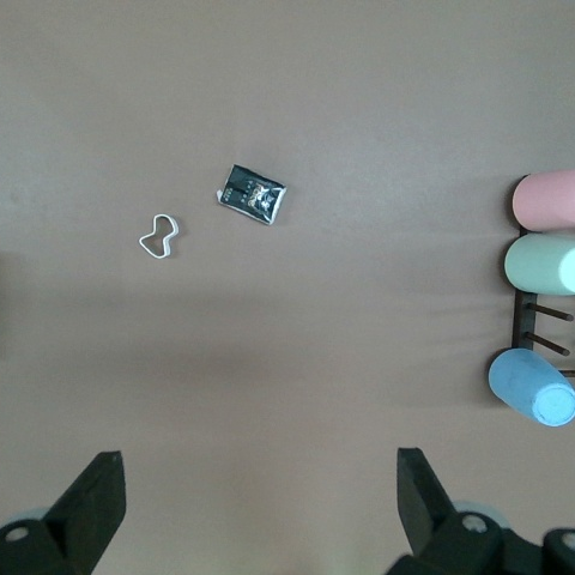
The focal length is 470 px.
[request] How wide is the black printed packet at (253, 194) from the gripper's point of view?
[reply] about 5.2 cm
[request] What's the real length of the black printed packet at (253, 194), longest dimension?
[reply] about 7.4 cm
